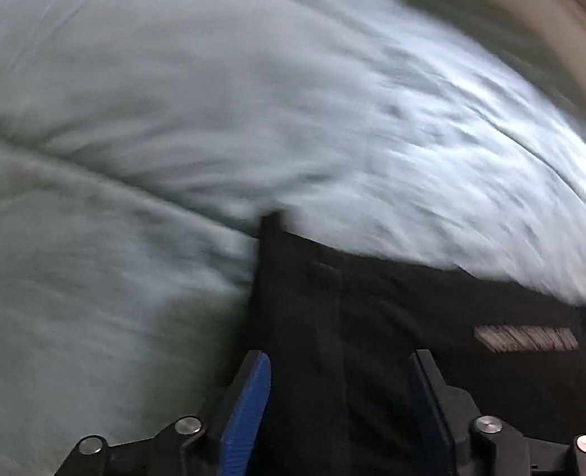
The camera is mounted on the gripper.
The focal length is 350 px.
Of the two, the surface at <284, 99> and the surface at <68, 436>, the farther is the surface at <284, 99>.
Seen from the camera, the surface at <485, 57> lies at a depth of 52.8cm.
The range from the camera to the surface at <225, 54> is 30.3cm.
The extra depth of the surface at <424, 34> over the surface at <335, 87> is 12.0cm.
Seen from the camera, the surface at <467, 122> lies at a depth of 44.0cm.
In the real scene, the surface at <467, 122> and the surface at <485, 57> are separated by 23.2cm, point to point.
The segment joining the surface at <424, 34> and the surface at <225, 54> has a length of 35.2cm.
